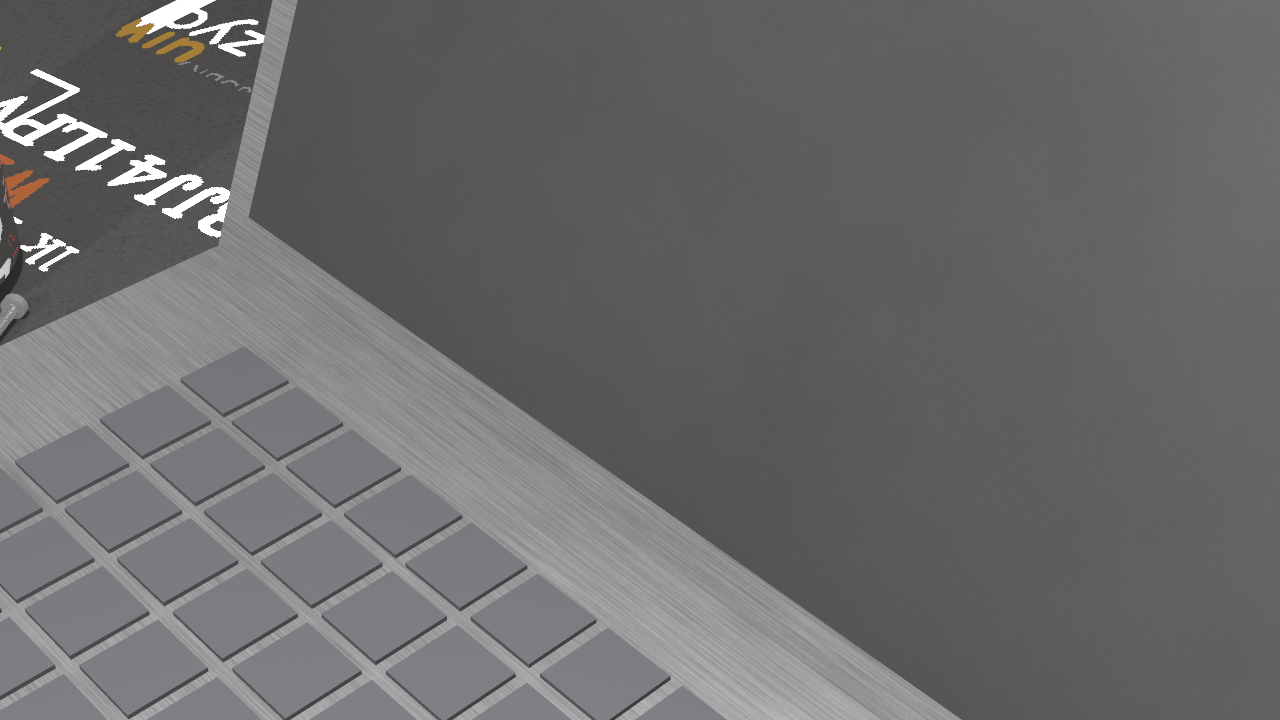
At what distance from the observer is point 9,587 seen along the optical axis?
0.35 m

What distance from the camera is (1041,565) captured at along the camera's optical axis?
0.983 feet

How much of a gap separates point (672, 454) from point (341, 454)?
7.0 centimetres

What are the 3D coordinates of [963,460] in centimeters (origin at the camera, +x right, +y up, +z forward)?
(5.2, -1.6, 30.8)

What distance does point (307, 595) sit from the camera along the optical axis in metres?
0.35

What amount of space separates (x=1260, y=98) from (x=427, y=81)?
0.579 ft

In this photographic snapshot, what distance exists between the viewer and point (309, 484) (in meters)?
0.37

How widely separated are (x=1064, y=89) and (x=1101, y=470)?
0.191ft

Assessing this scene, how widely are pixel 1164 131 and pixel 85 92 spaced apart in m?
0.33

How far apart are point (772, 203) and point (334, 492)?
4.12 inches

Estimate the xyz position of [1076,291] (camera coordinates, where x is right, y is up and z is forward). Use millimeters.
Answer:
(67, 10, 291)

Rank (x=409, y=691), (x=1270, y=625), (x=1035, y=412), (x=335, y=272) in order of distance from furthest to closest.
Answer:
(x=335, y=272) > (x=409, y=691) > (x=1035, y=412) > (x=1270, y=625)

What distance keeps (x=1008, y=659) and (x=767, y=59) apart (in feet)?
0.36

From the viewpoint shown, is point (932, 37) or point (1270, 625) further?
point (932, 37)

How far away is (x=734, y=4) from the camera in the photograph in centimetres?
33.2

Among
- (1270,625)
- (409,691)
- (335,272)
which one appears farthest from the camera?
(335,272)

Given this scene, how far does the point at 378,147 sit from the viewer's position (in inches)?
15.67

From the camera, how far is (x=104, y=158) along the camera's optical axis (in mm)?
489

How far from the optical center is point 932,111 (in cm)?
30.6

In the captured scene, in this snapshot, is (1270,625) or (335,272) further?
(335,272)

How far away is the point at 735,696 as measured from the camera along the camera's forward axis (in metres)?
0.33

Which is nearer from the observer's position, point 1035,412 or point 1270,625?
point 1270,625

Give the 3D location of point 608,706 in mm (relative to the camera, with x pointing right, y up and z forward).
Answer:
(-5, -59, 325)
